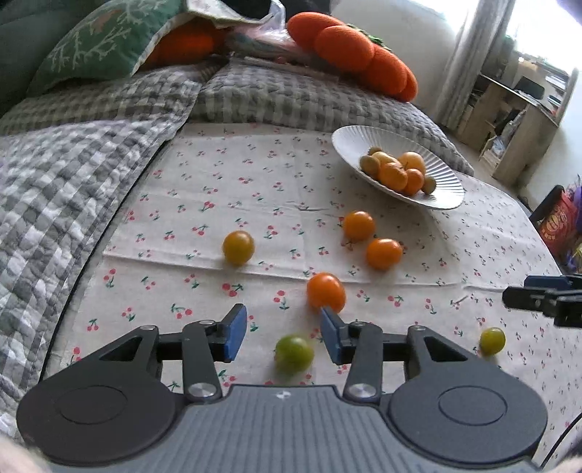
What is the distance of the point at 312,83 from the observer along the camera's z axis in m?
0.466

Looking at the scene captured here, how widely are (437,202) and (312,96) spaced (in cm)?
28.2

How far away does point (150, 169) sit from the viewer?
309mm

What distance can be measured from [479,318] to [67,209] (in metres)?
0.441

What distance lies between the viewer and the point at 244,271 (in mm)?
237

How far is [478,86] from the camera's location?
160.6cm

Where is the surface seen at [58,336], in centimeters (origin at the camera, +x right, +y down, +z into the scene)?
(-18.5, 7.2, 15.7)

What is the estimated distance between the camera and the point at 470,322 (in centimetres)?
23.5

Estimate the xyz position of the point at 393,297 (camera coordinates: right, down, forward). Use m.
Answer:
(0.106, 0.047, 0.244)

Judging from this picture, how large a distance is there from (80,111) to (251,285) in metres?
0.441

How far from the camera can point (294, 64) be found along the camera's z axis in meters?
0.552

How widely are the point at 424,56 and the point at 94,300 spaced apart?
271.1 centimetres

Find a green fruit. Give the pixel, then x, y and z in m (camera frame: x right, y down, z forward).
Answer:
(294, 355), at (0.008, 0.072, 0.174)

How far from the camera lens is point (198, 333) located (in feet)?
0.303

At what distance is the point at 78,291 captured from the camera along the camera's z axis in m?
0.188

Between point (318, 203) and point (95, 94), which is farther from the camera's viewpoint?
point (95, 94)

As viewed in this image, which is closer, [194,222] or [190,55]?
[194,222]

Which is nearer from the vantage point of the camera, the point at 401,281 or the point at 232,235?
the point at 232,235
